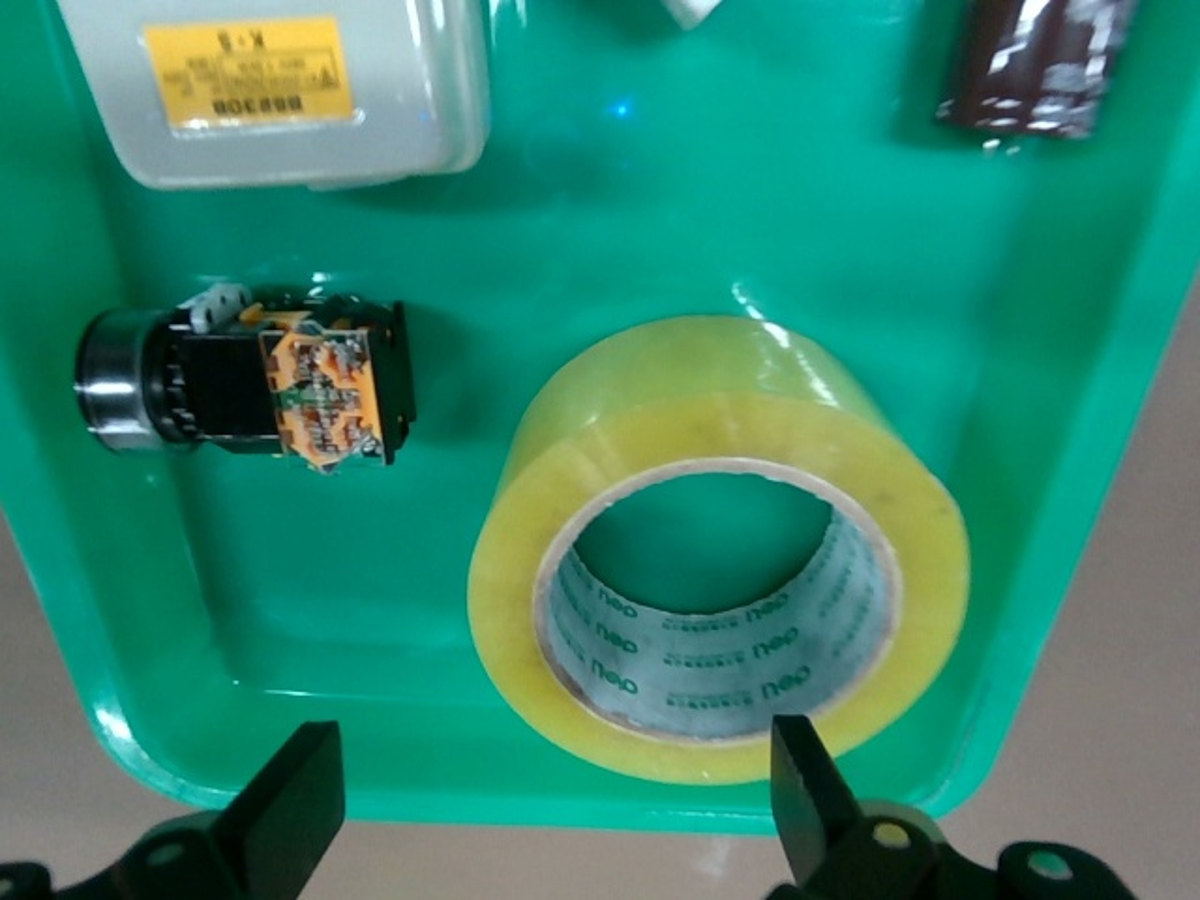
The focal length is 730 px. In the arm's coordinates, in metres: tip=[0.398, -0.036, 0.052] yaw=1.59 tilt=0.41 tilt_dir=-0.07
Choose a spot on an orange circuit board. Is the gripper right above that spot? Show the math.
Orange circuit board: at (329, 392)
Going straight down, the gripper lands at: (564, 689)
Error right in the image ≈ -0.050 m
Error up in the image ≈ 0.071 m
Image right, in the arm's axes = (cos(yaw), sin(yaw)) = (cos(1.59), sin(1.59)) = (-0.019, 1.000)
Image up, in the arm's axes = (-sin(yaw), cos(yaw)) = (-1.000, -0.019)
Move = error right × image right + error up × image up = -0.050 × (-0.019, 1.000) + 0.071 × (-1.000, -0.019) = (-0.070, -0.051) m
Target = tip + move = (0.398, -0.036) + (-0.070, -0.051) = (0.328, -0.087) m
Distance to move = √((-0.070)² + (-0.051)²) = 0.087 m
Lined up (within 0.02 m)? 0.087 ≥ 0.02, so no
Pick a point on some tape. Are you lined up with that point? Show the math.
Tape: at (724, 554)
Going straight down, the gripper lands at: (564, 689)
Error right in the image ≈ 0.044 m
Error up in the image ≈ 0.006 m
Image right, in the arm's axes = (cos(yaw), sin(yaw)) = (cos(1.59), sin(1.59)) = (-0.019, 1.000)
Image up, in the arm's axes = (-sin(yaw), cos(yaw)) = (-1.000, -0.019)
Move = error right × image right + error up × image up = 0.044 × (-0.019, 1.000) + 0.006 × (-1.000, -0.019) = (-0.007, 0.044) m
Target = tip + move = (0.398, -0.036) + (-0.007, 0.044) = (0.391, 0.008) m
Distance to move = √((-0.007)² + 0.044²) = 0.045 m
Lined up (within 0.02 m)? 0.045 ≥ 0.02, so no
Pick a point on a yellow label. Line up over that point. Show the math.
Yellow label: at (282, 92)
Going straight down, the gripper lands at: (564, 689)
Error right in the image ≈ -0.037 m
Error up in the image ≈ 0.131 m
Image right, in the arm's axes = (cos(yaw), sin(yaw)) = (cos(1.59), sin(1.59)) = (-0.019, 1.000)
Image up, in the arm's axes = (-sin(yaw), cos(yaw)) = (-1.000, -0.019)
Move = error right × image right + error up × image up = -0.037 × (-0.019, 1.000) + 0.131 × (-1.000, -0.019) = (-0.130, -0.039) m
Target = tip + move = (0.398, -0.036) + (-0.130, -0.039) = (0.268, -0.075) m
Distance to move = √((-0.130)² + (-0.039)²) = 0.136 m
Lined up before the move (within 0.02 m)? 0.136 ≥ 0.02, so no
